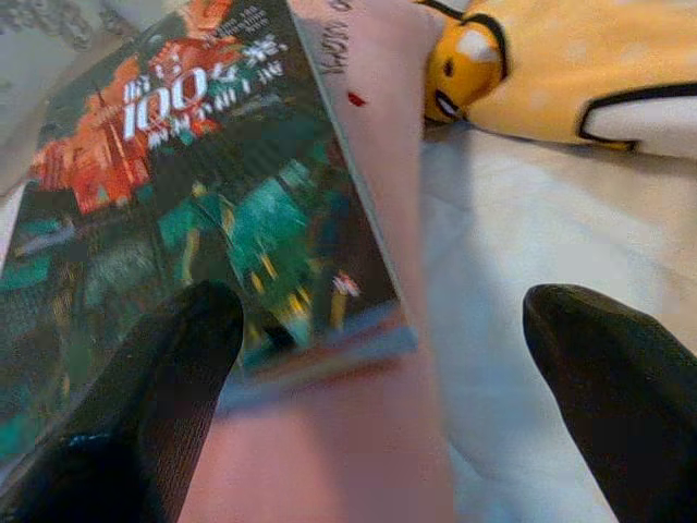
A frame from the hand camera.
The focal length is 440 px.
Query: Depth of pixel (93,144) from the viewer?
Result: 7.7 inches.
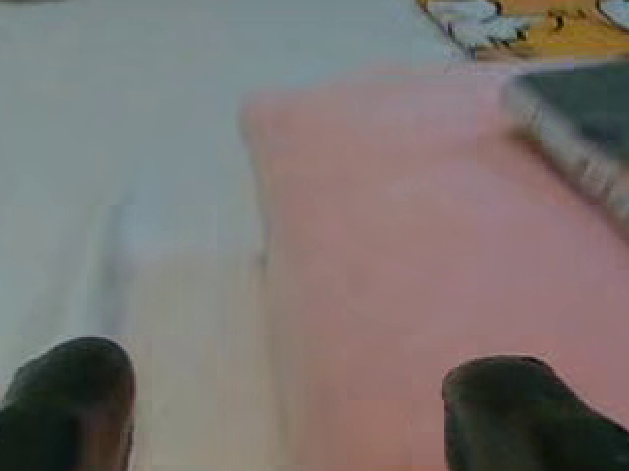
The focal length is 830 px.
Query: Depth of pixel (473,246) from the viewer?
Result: 9.4 inches.
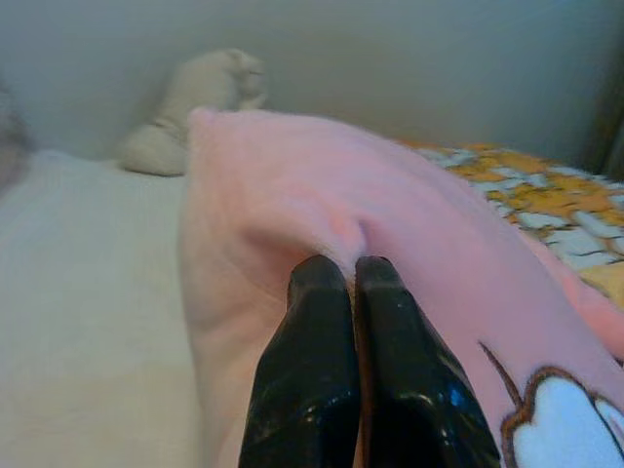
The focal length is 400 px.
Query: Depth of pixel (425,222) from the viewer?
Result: 5.3 inches.
